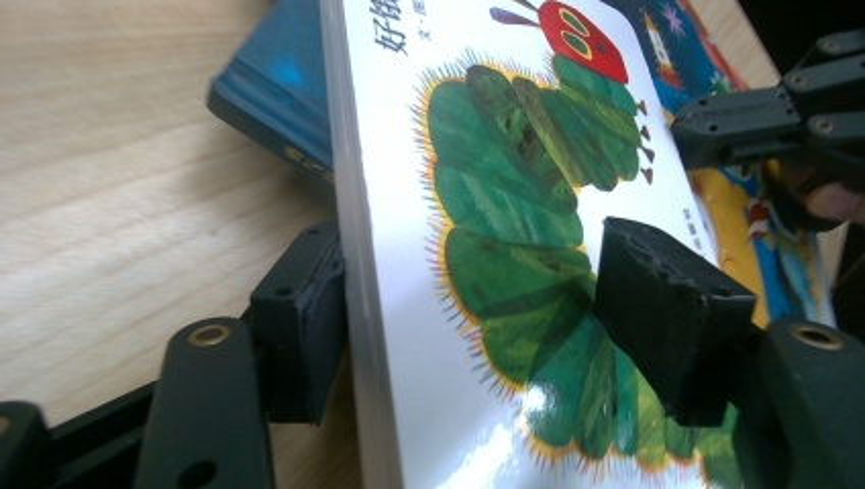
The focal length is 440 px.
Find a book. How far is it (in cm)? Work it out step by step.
Pixel: (268, 88)
Endpoints: (208, 100), (324, 90)
Size in pixels = sqrt((324 - 208)^2 + (100 - 90)^2) = 116 px
Real size: about 2.3 cm
Depth = focal length * real size / size in pixels = 440 * 2.3 / 116 = 8.7 cm
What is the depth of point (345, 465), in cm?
10.6
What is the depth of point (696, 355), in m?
0.068
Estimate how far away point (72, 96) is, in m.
0.098
